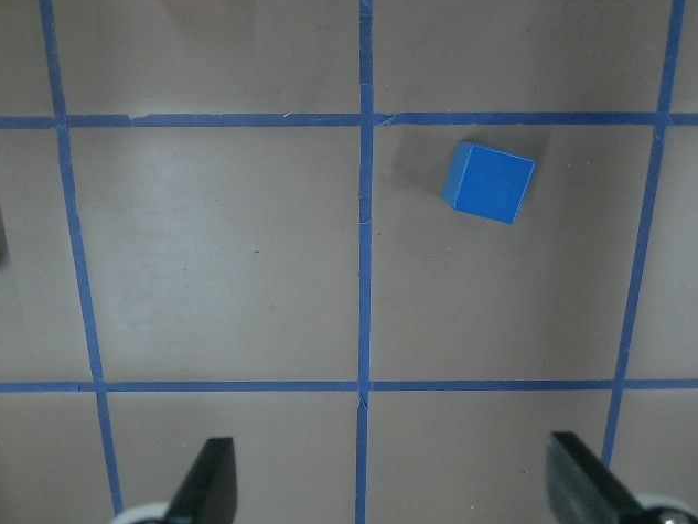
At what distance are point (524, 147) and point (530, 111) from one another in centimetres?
2.8

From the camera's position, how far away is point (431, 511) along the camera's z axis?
0.516 m

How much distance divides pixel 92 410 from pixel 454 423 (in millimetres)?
343

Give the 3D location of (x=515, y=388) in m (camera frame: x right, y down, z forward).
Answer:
(0.155, 0.118, 0.477)

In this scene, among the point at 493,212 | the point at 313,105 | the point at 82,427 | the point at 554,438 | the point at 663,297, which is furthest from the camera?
the point at 82,427

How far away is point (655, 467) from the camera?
0.501 metres

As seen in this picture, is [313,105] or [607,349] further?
[607,349]

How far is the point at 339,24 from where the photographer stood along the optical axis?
1.278 ft

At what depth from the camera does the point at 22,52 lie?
395mm

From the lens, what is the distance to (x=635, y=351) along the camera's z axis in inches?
18.34

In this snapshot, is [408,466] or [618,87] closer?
[618,87]

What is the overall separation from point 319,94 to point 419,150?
0.300 ft

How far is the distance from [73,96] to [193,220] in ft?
0.433

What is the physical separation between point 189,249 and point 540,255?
0.990 feet

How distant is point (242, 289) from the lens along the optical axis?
0.450 metres

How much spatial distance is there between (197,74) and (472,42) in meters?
0.214

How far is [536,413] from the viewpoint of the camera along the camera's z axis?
0.484 metres

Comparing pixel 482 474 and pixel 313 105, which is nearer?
pixel 313 105

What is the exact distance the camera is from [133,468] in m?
0.502

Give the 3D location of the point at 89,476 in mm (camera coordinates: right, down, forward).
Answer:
(-256, 211, 505)

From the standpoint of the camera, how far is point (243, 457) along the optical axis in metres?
0.498

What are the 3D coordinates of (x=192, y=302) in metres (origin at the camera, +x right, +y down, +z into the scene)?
(-0.138, 0.036, 0.453)

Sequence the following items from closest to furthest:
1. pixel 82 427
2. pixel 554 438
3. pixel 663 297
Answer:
pixel 554 438, pixel 663 297, pixel 82 427
